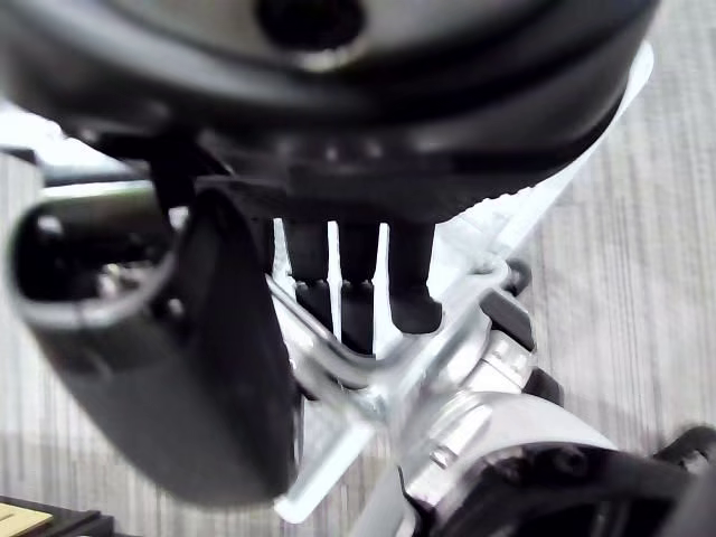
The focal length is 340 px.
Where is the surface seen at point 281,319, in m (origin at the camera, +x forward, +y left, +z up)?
(0.108, 0.027, -0.015)

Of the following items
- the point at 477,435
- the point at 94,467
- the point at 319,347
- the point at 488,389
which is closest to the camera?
the point at 319,347

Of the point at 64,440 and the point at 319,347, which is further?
the point at 64,440

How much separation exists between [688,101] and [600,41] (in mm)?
697

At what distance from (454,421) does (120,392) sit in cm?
14.0

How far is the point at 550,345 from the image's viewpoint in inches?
22.44

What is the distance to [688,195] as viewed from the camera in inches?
20.10

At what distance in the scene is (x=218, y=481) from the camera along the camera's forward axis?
0.212 ft

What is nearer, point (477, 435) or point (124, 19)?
point (124, 19)

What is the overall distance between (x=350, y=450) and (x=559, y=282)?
1.602 feet

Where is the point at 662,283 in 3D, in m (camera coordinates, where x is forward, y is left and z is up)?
(0.520, -0.461, -0.017)

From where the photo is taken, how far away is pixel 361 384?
11.7 cm

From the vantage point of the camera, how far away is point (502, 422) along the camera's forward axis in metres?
0.146

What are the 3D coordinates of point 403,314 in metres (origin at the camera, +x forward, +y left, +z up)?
(0.116, -0.013, -0.015)

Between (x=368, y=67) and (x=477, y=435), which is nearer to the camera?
(x=368, y=67)

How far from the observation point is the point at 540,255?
0.577 metres

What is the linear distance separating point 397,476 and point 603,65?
0.161m

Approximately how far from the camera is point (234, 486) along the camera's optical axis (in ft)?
0.218

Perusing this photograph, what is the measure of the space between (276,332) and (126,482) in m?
0.892

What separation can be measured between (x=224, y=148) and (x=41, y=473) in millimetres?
1034

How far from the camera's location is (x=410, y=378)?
0.181 meters

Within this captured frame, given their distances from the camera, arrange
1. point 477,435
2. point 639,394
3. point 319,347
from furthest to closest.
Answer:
1. point 639,394
2. point 477,435
3. point 319,347

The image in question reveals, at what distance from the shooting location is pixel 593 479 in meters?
0.105
